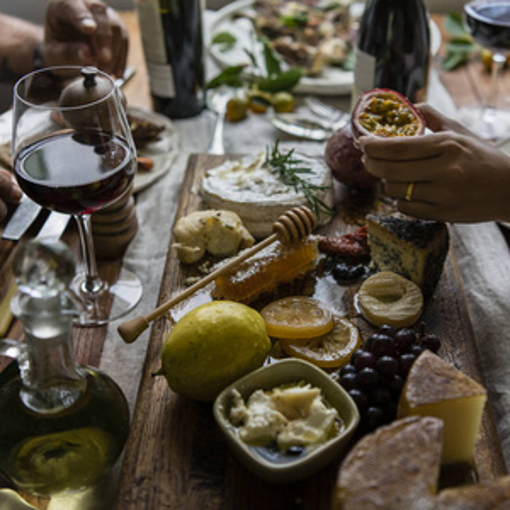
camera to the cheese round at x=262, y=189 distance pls Maybe 100.0 cm.
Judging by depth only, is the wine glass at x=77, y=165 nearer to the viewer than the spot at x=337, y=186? Yes
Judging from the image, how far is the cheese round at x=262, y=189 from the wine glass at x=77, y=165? That's roughly 20.0 cm.
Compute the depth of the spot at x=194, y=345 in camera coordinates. The depth is 79.2 cm.
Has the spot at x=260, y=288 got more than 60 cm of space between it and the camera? Yes
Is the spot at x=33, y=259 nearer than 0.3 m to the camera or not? No
